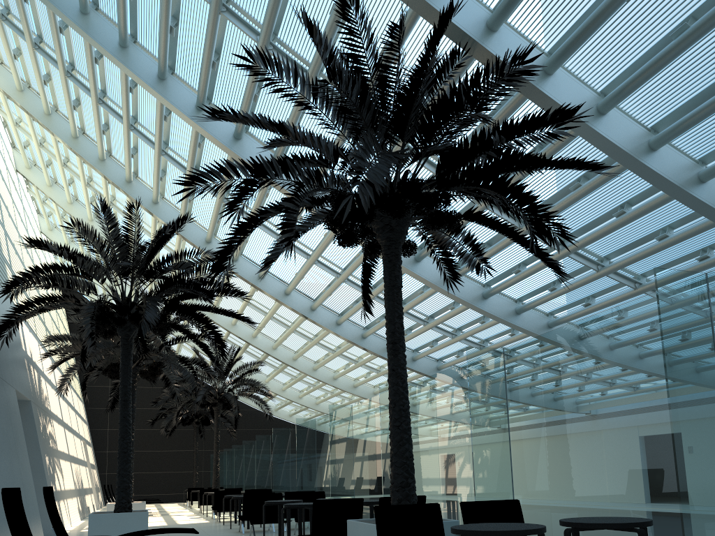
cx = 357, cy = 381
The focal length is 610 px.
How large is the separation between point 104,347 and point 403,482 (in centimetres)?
1156

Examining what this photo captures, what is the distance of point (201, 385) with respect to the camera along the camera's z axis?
86.0 ft

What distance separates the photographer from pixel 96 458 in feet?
112

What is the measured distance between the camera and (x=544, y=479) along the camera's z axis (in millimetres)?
6554

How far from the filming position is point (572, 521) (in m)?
4.68

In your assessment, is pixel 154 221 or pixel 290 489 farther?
pixel 154 221

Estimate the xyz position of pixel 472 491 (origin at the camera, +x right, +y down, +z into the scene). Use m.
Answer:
(1.51, 1.45, 7.98)

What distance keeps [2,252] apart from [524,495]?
14.2m

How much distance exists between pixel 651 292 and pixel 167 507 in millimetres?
23282

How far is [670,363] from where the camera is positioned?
4.47m

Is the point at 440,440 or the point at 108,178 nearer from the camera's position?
the point at 440,440

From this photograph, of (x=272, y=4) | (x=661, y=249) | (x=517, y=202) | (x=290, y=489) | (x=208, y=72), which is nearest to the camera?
(x=517, y=202)

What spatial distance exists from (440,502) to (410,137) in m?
4.95

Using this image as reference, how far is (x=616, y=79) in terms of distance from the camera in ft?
27.5

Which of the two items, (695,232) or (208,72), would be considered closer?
(695,232)

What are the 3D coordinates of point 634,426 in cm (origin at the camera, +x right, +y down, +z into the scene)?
(245, 40, 538)

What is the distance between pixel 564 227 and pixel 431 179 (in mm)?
1951

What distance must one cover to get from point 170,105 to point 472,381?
32.0 feet

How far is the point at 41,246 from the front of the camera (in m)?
10.4

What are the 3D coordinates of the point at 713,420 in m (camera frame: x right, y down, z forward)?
(2.64, 0.29, 4.52)

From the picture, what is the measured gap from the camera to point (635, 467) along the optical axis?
5.36 m

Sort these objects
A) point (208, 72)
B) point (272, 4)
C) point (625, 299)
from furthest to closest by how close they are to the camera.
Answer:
point (625, 299)
point (208, 72)
point (272, 4)

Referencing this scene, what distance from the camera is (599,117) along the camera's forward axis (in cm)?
849
